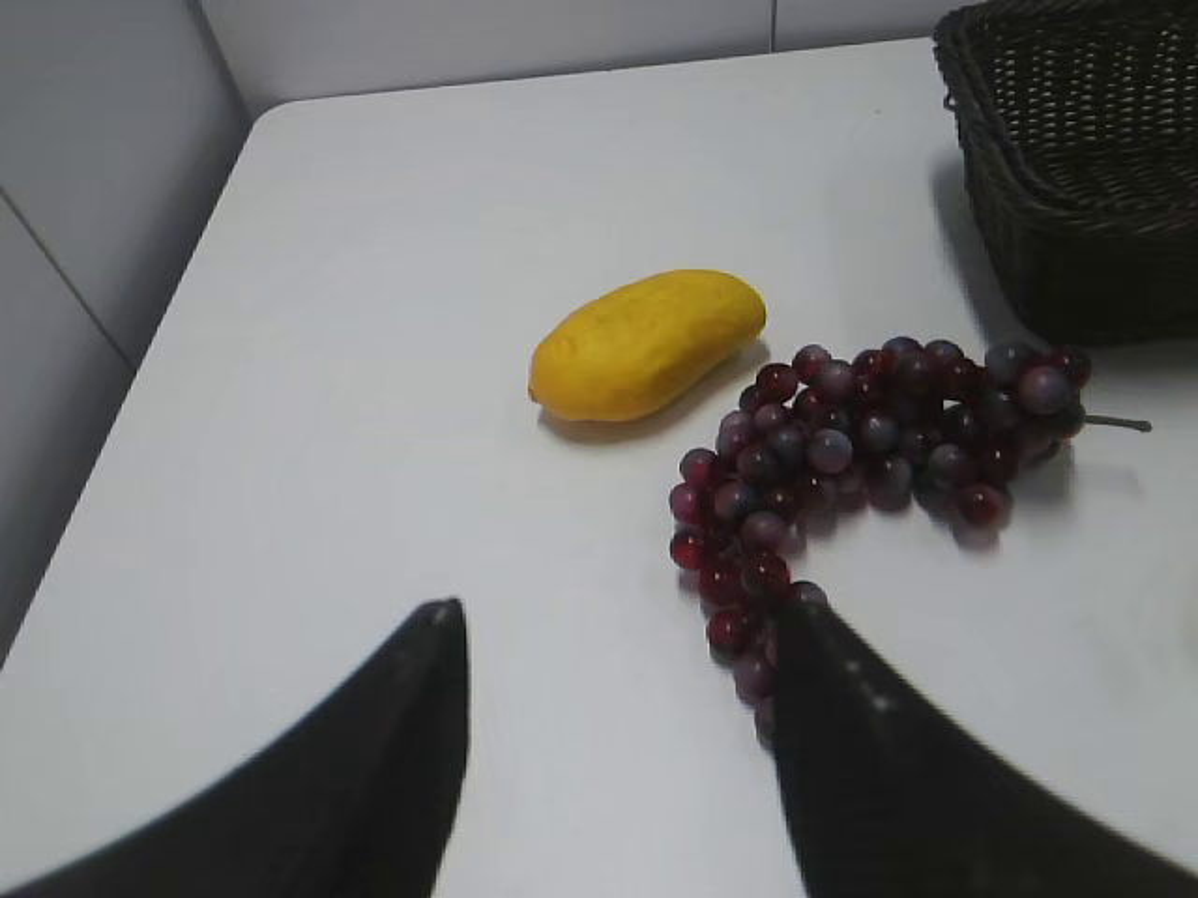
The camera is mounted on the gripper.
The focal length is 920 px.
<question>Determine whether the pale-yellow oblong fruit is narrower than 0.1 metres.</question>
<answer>yes</answer>
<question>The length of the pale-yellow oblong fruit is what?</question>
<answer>0.127 metres</answer>
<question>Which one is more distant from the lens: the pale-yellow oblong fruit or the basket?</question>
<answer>the basket</answer>
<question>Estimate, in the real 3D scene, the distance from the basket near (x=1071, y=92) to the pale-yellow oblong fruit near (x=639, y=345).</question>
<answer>0.311 metres</answer>
